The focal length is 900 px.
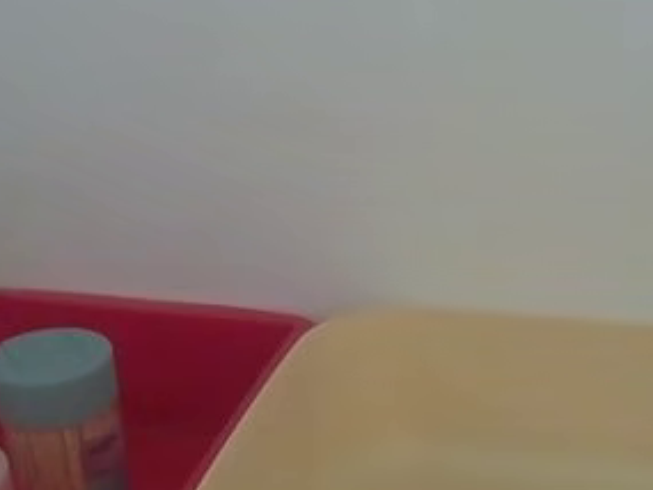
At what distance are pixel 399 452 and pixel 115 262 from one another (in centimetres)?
16.4

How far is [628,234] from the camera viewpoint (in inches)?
15.04

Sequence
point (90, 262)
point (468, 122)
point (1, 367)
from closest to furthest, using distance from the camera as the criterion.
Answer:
point (1, 367)
point (468, 122)
point (90, 262)

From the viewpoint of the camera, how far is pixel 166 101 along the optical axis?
41.2 centimetres

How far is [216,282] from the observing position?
16.94 inches

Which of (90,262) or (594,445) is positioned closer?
(594,445)

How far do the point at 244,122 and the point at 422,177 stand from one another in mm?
82

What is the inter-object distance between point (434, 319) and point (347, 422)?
61 millimetres

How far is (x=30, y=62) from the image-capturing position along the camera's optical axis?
42.1 cm

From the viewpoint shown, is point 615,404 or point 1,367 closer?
point 1,367

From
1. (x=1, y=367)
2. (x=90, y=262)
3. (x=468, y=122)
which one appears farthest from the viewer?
(x=90, y=262)

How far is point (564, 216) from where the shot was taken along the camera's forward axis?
38.6 centimetres

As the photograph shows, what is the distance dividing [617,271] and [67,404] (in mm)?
234

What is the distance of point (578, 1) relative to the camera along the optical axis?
35.6 centimetres

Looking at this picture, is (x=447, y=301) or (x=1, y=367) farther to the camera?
(x=447, y=301)

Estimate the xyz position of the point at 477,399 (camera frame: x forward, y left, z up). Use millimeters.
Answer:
(406, -69, -71)

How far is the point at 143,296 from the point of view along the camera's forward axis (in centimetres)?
44.0

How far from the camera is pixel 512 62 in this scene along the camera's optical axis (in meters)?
0.37

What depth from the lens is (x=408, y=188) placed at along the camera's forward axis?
0.40 meters

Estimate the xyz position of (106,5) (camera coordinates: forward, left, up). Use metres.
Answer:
(0.408, 0.096, 0.103)

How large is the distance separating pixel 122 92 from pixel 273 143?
0.238 feet

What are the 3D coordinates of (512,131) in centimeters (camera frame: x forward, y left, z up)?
(38.0, -7.7, 4.6)

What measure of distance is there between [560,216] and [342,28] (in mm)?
120
